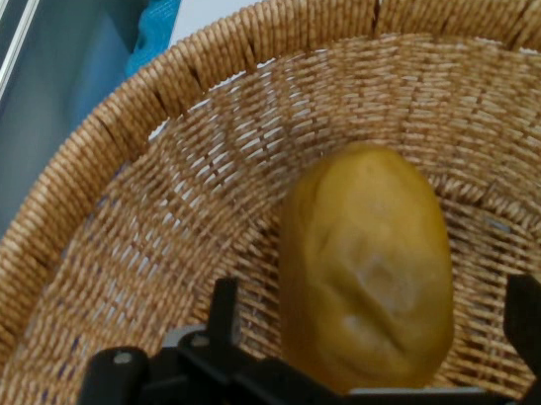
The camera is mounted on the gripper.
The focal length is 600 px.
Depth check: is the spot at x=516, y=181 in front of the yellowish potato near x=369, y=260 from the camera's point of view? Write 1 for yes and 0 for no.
0
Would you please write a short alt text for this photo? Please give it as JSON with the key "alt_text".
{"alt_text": "A yellowish-brown, potato-like object in a woven basket, seen from above with a black gripper at the edge of the view."}
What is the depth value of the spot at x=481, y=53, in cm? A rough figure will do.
22
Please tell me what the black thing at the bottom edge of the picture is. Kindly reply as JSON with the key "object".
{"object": "robot gripper"}
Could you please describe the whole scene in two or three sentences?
A smooth, yellowish-brown object that looks like a potato rests inside a round, woven tan basket. The black fingers of a gripper reach in from the bottom and right edges of the picture. Outside the basket, at the upper left, there is a grey-blue area and a bit of bright blue material.
